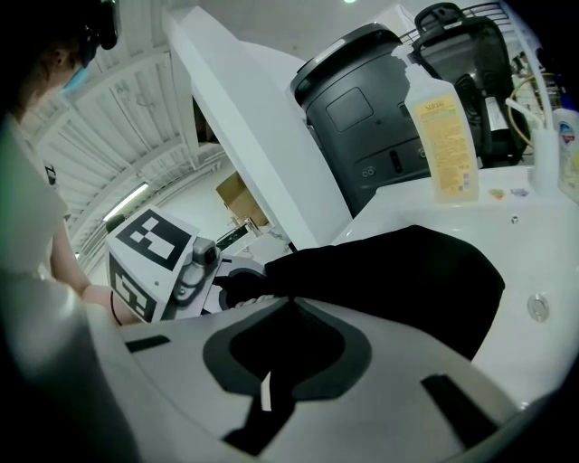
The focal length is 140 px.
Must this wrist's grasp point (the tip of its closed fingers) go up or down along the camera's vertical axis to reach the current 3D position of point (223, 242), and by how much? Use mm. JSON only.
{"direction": "down", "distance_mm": 71}

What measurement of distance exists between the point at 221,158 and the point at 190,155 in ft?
3.445

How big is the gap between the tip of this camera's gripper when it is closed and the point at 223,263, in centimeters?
9.2

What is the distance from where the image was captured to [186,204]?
3.048 meters

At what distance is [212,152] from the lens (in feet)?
9.123

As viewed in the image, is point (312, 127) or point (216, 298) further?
point (312, 127)

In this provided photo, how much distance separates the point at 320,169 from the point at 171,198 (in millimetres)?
4032

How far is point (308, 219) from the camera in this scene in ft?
1.612

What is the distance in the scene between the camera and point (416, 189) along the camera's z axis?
0.274m

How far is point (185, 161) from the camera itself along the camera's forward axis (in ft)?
8.380

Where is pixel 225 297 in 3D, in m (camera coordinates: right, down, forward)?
(-0.065, 0.065, 0.119)

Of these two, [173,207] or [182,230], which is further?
[173,207]

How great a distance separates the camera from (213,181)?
10.992 feet

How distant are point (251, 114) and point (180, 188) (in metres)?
3.848

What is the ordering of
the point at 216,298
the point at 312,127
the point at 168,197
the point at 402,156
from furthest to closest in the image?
the point at 168,197 → the point at 312,127 → the point at 402,156 → the point at 216,298

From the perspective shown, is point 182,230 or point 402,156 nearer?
point 182,230

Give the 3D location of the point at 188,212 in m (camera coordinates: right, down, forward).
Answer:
(-2.690, -0.505, 3.070)

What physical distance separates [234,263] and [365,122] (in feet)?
1.945

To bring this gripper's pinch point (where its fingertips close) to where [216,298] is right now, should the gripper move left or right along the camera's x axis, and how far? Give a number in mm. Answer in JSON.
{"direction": "left", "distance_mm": 64}

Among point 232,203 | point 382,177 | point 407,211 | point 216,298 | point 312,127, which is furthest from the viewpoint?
point 232,203

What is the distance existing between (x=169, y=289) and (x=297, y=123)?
0.625 meters

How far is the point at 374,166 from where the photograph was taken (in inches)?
18.04

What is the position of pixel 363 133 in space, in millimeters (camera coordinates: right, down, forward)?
(266, -365, 411)

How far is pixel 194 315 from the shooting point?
0.094 metres

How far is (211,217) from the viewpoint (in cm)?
332.4

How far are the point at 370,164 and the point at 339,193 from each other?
0.177 meters

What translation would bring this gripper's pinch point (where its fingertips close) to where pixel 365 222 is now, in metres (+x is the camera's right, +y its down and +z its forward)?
(0.181, -0.073, 0.192)
